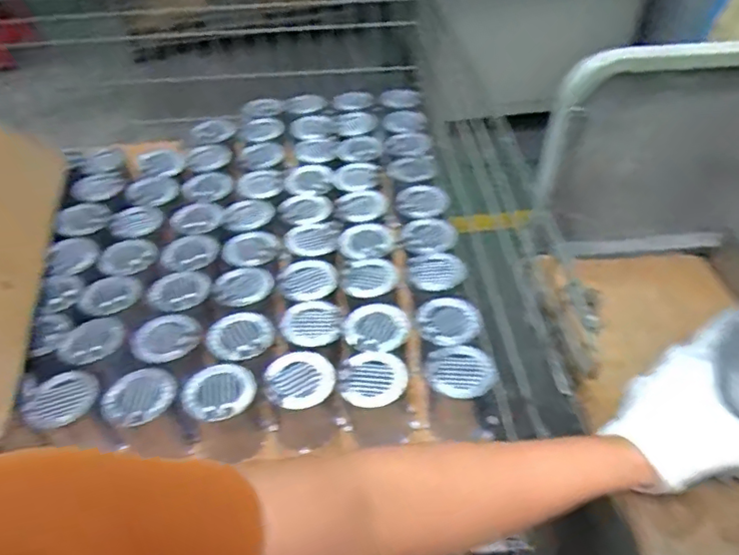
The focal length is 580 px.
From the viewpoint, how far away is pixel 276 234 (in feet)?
3.366

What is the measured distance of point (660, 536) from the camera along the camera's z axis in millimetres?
438

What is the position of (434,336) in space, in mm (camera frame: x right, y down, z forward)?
(90, 82, 804)

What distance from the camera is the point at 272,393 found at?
74.7 cm

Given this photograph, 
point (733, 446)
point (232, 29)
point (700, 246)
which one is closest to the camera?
point (733, 446)

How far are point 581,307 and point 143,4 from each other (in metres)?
1.100

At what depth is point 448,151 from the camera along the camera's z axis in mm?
1066

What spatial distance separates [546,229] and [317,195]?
0.528m

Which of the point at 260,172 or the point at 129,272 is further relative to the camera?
the point at 260,172

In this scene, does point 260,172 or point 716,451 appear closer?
point 716,451

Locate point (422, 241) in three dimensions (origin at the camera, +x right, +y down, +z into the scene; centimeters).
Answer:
(8.7, -5.9, 95.7)

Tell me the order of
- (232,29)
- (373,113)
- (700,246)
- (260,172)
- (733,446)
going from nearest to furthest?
(733,446)
(700,246)
(260,172)
(373,113)
(232,29)

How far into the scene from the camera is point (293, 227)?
3.348 feet

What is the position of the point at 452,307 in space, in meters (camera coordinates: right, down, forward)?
(0.121, 0.043, 0.848)

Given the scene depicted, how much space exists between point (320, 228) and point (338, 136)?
0.279 metres

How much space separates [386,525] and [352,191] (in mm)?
795

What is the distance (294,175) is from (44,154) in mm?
481

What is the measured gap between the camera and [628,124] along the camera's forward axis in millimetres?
568

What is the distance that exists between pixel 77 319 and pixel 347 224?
17.95 inches

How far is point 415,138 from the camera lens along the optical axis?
116.9cm

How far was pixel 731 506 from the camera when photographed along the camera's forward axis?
46.3 centimetres

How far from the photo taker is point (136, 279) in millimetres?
948
